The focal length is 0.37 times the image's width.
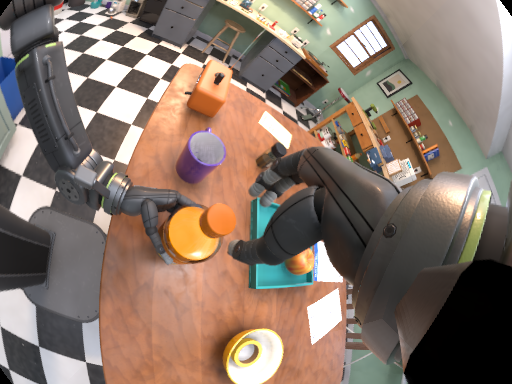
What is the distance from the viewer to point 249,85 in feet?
7.003

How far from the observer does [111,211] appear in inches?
8.19

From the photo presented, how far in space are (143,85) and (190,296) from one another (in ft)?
5.312

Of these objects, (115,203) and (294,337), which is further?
(294,337)

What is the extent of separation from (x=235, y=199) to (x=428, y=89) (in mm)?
3039

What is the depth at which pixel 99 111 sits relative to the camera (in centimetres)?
89.9

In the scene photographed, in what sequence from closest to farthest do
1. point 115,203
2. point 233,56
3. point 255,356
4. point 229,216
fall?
point 229,216, point 115,203, point 255,356, point 233,56

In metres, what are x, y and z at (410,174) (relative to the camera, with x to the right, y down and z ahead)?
(1.544, -0.175, 1.418)

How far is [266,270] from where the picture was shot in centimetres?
42.8

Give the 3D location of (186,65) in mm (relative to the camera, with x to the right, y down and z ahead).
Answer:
(-241, -439, 516)

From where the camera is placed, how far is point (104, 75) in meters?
0.961

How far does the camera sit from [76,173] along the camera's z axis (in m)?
0.131

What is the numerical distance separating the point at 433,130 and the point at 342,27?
1.832 metres

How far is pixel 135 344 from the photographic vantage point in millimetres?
202

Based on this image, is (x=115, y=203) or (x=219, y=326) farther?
(x=219, y=326)

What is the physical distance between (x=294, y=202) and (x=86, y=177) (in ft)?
0.681

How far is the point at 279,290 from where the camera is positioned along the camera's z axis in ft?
1.439

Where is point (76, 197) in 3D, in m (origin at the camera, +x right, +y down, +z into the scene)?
(-0.251, 0.008, 0.176)

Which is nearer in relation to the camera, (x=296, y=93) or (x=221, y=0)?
(x=221, y=0)

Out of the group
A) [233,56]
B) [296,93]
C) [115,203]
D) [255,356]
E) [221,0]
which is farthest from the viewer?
[296,93]

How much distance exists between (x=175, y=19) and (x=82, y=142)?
215.3 cm

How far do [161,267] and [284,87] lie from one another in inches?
112.78

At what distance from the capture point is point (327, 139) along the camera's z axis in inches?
90.17
